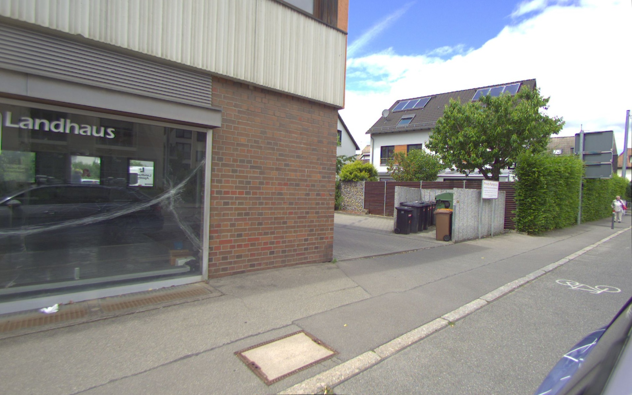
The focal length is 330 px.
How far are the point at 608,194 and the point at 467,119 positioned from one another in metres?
11.7

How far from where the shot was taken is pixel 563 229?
1350cm

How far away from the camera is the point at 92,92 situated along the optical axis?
146 inches

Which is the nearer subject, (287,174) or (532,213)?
(287,174)

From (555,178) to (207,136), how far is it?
13.6m

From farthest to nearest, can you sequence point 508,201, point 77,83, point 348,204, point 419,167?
point 419,167
point 348,204
point 508,201
point 77,83

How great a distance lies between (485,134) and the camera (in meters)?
13.3

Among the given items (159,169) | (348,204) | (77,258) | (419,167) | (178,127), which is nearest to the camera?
(178,127)

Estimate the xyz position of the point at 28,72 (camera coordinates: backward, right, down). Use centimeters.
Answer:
(-335, -290, -120)

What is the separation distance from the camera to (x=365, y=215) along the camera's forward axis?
58.1ft

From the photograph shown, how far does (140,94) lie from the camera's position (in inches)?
158

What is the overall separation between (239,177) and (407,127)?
83.1ft

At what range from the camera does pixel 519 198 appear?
1239 cm

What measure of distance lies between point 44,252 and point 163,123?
3849 mm

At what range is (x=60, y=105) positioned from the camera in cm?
380

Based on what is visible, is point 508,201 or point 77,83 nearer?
point 77,83

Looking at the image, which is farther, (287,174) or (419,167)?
(419,167)

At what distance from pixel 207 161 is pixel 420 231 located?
28.9ft

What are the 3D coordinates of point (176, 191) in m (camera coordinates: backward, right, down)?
(-4.66, -1.93, -0.03)

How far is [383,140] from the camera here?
30.1 meters

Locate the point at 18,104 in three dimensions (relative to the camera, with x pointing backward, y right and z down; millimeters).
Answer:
(-3519, -3161, -926)

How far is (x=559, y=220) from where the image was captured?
45.0 ft

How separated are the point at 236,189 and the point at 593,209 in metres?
21.8
